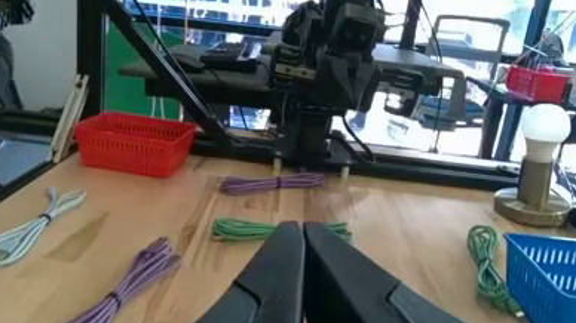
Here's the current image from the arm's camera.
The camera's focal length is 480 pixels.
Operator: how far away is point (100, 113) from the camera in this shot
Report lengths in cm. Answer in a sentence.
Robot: The distance from the camera to point (100, 113) comes out to 75.4 cm.
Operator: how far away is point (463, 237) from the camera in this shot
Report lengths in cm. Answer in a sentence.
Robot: The distance from the camera to point (463, 237) comes out to 60.4 cm.
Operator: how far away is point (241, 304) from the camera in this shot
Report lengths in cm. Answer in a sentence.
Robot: The distance from the camera to point (241, 304) comes out to 6.7 cm.
